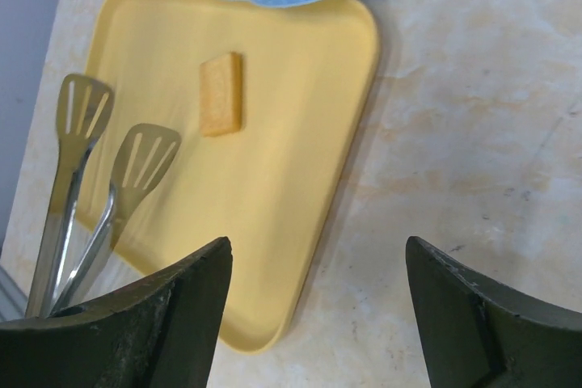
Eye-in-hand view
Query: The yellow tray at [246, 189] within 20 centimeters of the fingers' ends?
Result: Yes.
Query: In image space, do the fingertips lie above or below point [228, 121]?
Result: Below.
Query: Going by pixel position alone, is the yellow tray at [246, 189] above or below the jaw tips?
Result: Above.
